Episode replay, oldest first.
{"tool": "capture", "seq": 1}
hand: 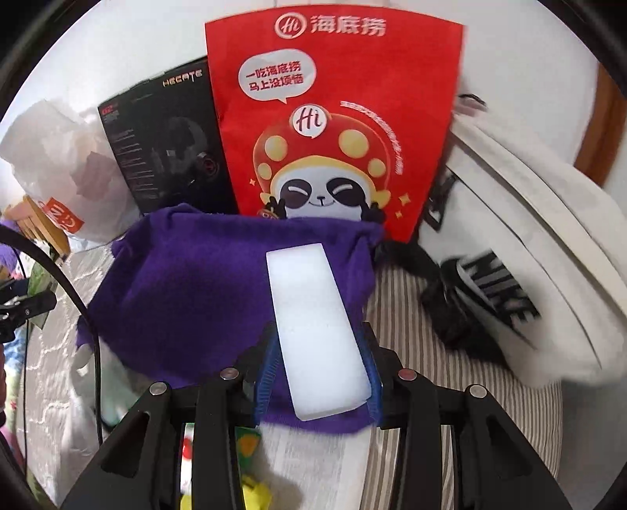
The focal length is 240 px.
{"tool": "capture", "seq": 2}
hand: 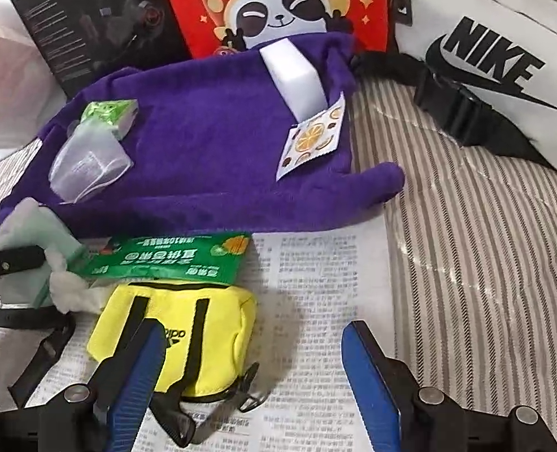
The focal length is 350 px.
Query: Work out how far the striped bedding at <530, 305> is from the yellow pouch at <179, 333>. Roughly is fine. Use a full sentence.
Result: Taking depth into account, the striped bedding at <530, 305> and the yellow pouch at <179, 333> are 23 cm apart.
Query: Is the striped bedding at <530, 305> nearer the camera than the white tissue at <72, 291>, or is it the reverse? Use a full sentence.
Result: Of the striped bedding at <530, 305> and the white tissue at <72, 291>, the lower depth value goes to the striped bedding.
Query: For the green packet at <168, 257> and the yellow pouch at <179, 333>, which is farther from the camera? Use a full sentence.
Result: Measured from the camera, the farther of the green packet at <168, 257> and the yellow pouch at <179, 333> is the green packet.
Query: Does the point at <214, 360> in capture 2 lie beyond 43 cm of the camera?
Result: No
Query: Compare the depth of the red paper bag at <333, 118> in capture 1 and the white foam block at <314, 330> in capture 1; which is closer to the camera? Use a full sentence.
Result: The red paper bag at <333, 118> in capture 1 and the white foam block at <314, 330> in capture 1 differ in depth, and the closer of them is the white foam block.
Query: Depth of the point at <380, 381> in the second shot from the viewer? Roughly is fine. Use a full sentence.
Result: The depth of the point at <380, 381> in the second shot is 8 cm.
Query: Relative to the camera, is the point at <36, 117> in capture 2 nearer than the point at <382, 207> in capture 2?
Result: No
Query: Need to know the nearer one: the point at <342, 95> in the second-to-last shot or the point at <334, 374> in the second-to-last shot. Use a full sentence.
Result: Weighing the point at <342, 95> in the second-to-last shot against the point at <334, 374> in the second-to-last shot for camera distance, the nearer is the point at <334, 374> in the second-to-last shot.
